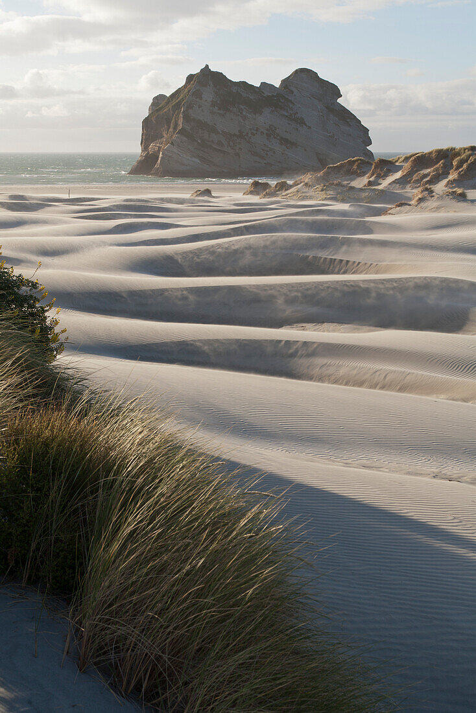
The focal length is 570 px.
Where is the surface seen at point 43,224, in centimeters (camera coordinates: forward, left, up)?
(2166, 735, 500)

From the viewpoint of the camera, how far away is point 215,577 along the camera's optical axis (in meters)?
2.33

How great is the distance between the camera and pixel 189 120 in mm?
73125

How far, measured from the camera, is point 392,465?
17.4 feet

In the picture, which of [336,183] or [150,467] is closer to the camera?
[150,467]

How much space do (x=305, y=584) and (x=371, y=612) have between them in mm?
494

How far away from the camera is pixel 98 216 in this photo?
81.4ft

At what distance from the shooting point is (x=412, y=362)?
878 cm

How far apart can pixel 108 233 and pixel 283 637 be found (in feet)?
62.8

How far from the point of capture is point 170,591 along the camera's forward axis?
2.24 metres

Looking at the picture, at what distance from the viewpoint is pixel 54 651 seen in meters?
2.09

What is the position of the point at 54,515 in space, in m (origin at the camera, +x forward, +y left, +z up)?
(2.51, 0.80, -0.70)

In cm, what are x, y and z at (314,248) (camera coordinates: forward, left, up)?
(1611, -216, 304)

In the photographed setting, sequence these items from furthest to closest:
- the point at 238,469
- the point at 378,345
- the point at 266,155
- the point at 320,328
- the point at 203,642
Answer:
1. the point at 266,155
2. the point at 320,328
3. the point at 378,345
4. the point at 238,469
5. the point at 203,642

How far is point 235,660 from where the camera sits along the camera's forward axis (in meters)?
2.09

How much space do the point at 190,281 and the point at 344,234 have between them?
7.69 metres

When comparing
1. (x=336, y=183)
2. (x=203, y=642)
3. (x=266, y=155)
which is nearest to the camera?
(x=203, y=642)

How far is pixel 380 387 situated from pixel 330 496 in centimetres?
435

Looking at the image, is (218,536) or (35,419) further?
(35,419)

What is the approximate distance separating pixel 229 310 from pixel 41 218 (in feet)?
44.4

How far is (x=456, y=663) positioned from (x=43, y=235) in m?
17.8

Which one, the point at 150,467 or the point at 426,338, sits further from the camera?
the point at 426,338

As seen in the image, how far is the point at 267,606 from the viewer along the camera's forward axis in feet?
7.91
